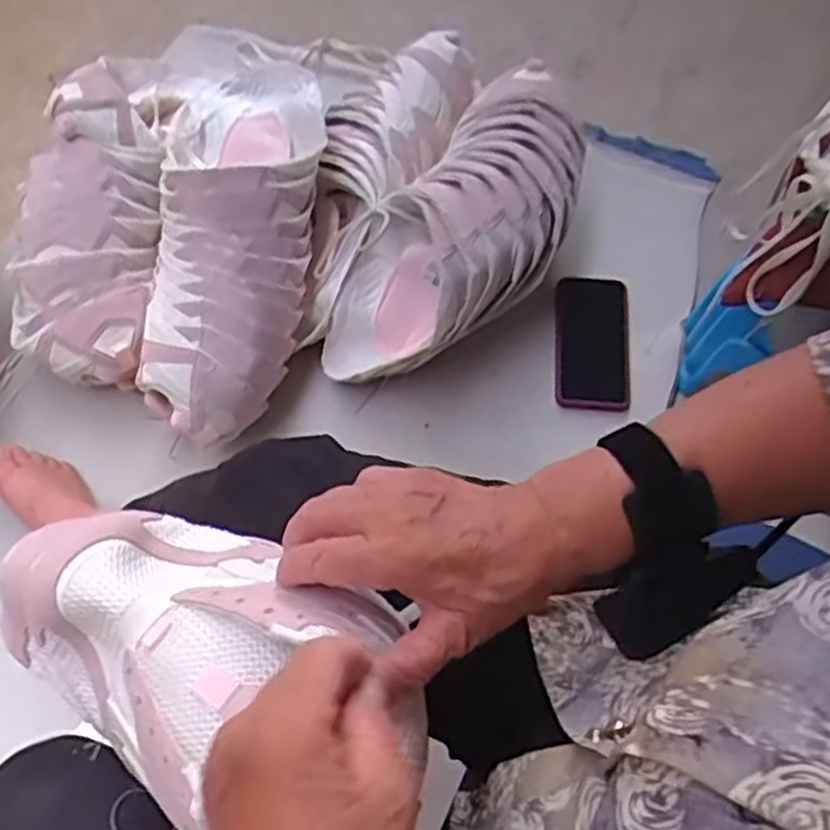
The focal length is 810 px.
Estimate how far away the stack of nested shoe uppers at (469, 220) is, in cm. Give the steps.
Edges: (567, 102), (331, 379)
Real size ≈ 38.7 cm
Size in pixels = √((567 − 331)² + (379 − 102)²) = 364 px
Distance = focal length × real size / size in pixels = 810 × 38.7 / 364 = 86.1 cm
